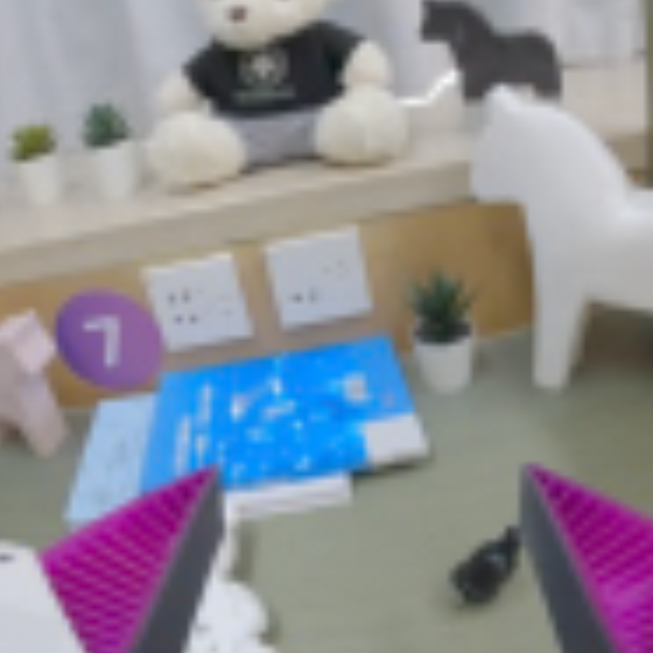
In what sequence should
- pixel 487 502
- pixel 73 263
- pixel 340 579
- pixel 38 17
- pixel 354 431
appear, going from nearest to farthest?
pixel 340 579 → pixel 487 502 → pixel 354 431 → pixel 73 263 → pixel 38 17

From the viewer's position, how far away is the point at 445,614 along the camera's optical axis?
0.370m

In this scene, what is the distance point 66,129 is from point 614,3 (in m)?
0.981

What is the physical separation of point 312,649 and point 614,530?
30.7 cm

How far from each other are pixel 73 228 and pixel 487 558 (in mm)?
465

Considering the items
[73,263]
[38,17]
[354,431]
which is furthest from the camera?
[38,17]

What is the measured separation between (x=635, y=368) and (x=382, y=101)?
34.7cm

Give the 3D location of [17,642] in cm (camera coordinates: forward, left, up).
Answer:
(7.9, 4.9, -5.3)

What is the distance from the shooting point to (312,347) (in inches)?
24.19

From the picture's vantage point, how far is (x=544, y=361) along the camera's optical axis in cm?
53.4

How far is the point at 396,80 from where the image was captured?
2.811 feet

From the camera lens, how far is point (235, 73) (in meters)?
0.560

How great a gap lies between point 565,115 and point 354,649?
41.5 cm

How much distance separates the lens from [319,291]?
0.577 metres

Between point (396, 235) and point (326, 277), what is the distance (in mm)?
76

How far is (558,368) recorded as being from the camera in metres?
0.529

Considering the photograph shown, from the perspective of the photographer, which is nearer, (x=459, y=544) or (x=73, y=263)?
(x=459, y=544)

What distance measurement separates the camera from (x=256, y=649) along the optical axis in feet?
1.103

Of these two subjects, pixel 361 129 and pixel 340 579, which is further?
pixel 361 129

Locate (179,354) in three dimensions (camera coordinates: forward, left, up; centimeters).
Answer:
(60.7, 14.8, -3.1)

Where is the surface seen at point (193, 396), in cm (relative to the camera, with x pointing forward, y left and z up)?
(58.0, 12.8, -6.9)

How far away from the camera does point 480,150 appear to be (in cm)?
48.3

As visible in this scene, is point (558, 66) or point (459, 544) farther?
point (558, 66)
